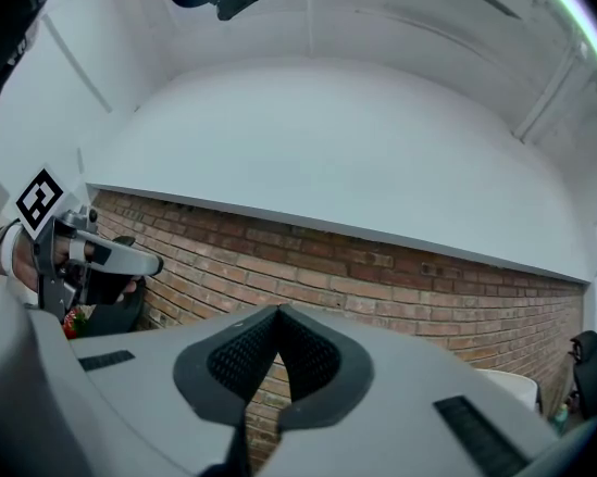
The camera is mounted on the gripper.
Q: The spot at pixel (209, 93) and the spot at pixel (434, 256): which of them is farther from the lens?
A: the spot at pixel (209, 93)
Q: The spot at pixel (311, 209) and the spot at pixel (281, 96): which of them is farther from the lens?
A: the spot at pixel (281, 96)
Q: The spot at pixel (291, 278) and the spot at pixel (149, 114): which of them is farther from the lens?
A: the spot at pixel (149, 114)
Q: Quick one: depth of the spot at pixel (343, 246)?
A: about 631 millimetres
Q: Can you measure the spot at pixel (434, 256) to the spot at pixel (281, 96)?
A: about 1084 millimetres
